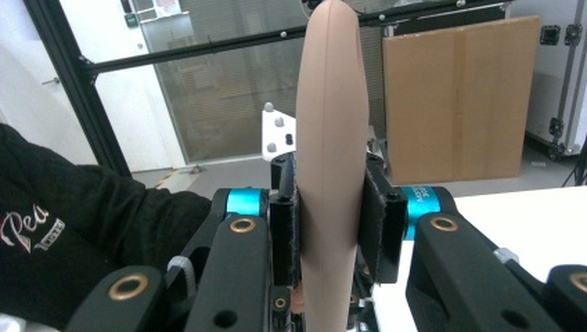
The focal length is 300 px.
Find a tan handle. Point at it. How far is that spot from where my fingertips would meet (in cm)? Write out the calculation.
Where the fingertips would meet: pixel (317, 183), depth ≈ 11.2 cm
Tan handle: pixel (331, 104), depth ≈ 7.8 cm
Ahead = object depth − fingertip depth = 7.8 − 11.2 = -3.4 cm
Right of the fingertips ≈ 0.1 cm
Down from the fingertips ≈ -2.2 cm
Straight-line distance = √(ahead² + right² + down²) = √((-3.4)² + 0.1² + (-2.2)²) = 4.1 cm
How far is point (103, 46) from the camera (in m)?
2.50
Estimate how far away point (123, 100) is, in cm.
265.2
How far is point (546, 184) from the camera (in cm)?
166.2
